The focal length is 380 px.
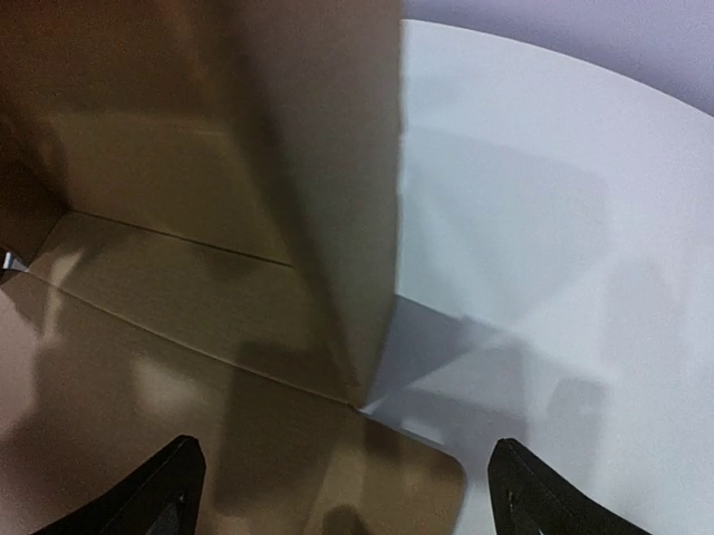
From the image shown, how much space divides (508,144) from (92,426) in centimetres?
31.9

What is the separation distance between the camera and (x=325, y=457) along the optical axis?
153 millimetres

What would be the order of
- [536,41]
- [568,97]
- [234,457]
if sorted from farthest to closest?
[536,41]
[568,97]
[234,457]

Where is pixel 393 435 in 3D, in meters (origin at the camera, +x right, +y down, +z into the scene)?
(0.020, 0.074, 0.157)

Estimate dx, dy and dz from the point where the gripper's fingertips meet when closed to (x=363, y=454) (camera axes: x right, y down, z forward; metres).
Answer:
(0.007, 0.029, 0.060)

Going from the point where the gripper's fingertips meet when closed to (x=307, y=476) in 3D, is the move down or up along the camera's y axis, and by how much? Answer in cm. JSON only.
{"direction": "down", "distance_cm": 3.9}

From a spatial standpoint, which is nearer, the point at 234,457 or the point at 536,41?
the point at 234,457

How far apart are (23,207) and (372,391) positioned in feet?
0.885

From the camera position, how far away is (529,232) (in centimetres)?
20.8

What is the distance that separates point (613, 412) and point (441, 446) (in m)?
0.091

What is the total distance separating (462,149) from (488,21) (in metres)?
0.244

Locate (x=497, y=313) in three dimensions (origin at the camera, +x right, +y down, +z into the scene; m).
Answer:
(0.076, 0.023, 0.183)

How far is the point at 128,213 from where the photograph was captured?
213 mm

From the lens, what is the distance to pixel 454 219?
0.709 ft

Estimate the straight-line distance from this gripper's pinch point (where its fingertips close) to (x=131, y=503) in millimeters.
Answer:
57

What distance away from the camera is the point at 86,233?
232 mm

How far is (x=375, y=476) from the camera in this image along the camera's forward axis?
14.7 cm

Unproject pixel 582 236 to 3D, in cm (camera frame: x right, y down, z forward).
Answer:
(14.5, -1.9, 20.5)

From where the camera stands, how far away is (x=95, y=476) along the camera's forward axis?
5.78 inches

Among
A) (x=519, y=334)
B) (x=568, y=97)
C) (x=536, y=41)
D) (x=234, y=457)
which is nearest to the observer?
(x=234, y=457)

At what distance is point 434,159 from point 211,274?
6.23 inches

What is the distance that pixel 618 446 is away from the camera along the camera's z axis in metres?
0.140

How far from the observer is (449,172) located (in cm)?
23.6

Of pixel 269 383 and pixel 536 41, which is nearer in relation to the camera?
pixel 269 383

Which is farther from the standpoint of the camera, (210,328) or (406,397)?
(210,328)

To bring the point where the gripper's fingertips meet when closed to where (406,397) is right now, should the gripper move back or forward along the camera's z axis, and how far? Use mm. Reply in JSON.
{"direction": "forward", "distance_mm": 72}

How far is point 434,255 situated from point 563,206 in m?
0.099
